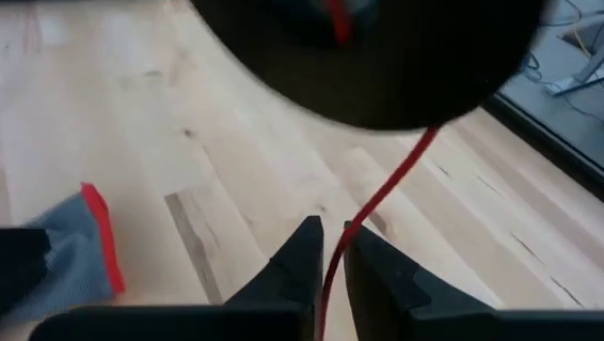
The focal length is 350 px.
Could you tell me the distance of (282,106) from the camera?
1.116 feet

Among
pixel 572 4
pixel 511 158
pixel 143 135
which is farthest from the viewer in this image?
pixel 572 4

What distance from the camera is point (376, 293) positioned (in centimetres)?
7.4

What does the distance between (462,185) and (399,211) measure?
76mm

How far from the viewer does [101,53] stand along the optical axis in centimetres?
34.8

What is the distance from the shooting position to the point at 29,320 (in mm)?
183

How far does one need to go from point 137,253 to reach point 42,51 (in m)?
0.25

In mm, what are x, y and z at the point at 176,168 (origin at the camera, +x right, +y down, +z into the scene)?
(-98, -2, 268)

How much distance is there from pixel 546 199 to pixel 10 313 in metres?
0.41

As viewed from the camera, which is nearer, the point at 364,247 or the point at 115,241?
the point at 364,247

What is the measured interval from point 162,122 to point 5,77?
0.486 ft

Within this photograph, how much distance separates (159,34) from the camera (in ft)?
1.27

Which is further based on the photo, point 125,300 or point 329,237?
point 329,237

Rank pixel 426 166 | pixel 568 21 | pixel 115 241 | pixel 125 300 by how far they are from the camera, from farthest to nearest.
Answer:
pixel 568 21, pixel 426 166, pixel 115 241, pixel 125 300

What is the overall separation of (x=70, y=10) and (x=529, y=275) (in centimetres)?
52.6

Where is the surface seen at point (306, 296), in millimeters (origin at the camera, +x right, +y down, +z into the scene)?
(1, 22, 60)

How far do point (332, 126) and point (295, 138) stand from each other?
4.3 cm

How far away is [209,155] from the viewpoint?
0.28 m

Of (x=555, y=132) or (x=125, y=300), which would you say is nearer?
(x=125, y=300)

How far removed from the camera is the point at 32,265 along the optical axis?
0.18 meters

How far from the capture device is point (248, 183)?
0.27m

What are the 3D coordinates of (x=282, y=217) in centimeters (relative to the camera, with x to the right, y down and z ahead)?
(-1.5, 3.5, 25.4)

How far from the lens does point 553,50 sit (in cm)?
246.6
